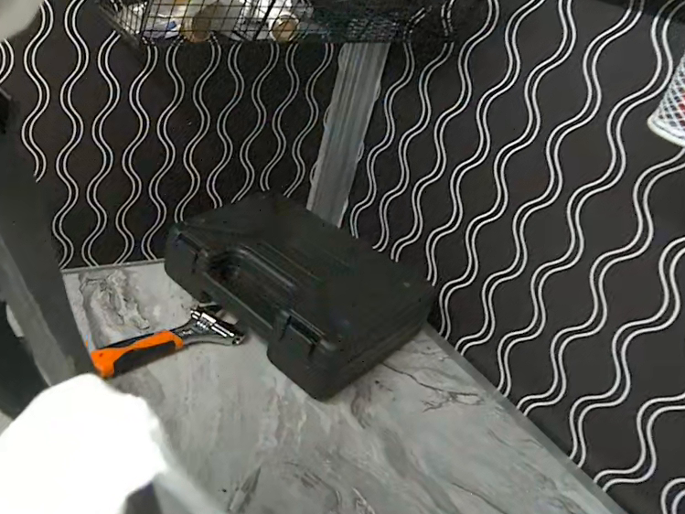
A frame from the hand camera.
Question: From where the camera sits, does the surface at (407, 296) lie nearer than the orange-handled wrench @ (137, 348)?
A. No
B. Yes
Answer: A.

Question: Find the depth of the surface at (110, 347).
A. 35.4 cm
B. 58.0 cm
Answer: B.

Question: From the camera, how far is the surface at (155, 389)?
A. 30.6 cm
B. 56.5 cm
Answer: B.

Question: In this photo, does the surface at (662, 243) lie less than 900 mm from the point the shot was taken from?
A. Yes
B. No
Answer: A.

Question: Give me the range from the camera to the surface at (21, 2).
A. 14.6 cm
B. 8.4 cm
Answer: B.

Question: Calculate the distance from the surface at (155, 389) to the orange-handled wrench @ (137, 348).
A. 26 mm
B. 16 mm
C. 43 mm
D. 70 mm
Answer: C.

